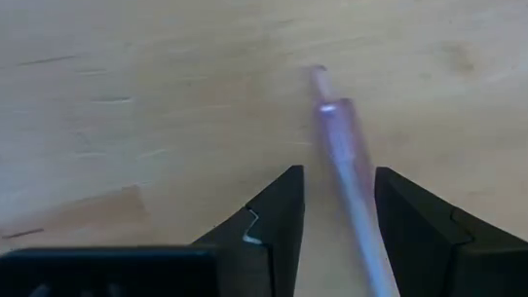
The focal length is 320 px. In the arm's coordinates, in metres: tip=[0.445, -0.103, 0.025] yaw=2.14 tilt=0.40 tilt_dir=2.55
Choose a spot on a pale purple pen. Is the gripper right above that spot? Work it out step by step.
Pale purple pen: pixel (338, 142)
Going straight down, the gripper lands at: (316, 160)
Gap right in the image ≈ 0.009 m
Gap up in the image ≈ 0.007 m
Image right, in the arm's axes = (cos(yaw), sin(yaw)) = (cos(2.14), sin(2.14)) = (-0.539, 0.842)
Image up, in the arm's axes = (-sin(yaw), cos(yaw)) = (-0.842, -0.539)
Move = gap right × image right + gap up × image up = 0.009 × (-0.539, 0.842) + 0.007 × (-0.842, -0.539) = (-0.011, 0.004) m
New position = tip + move = (0.445, -0.103) + (-0.011, 0.004) = (0.434, -0.099) m
Distance to move = √((-0.011)² + 0.004²) = 0.012 m
Lined up (within 0.02 m)? 0.012 < 0.02, so yes
